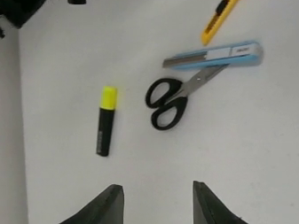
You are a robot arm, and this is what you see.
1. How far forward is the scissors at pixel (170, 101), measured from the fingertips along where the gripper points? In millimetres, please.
231 millimetres forward.
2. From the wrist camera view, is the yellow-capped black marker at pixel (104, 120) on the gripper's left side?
Yes.
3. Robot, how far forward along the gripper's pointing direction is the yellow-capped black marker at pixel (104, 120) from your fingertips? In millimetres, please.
I'd say 278 millimetres.
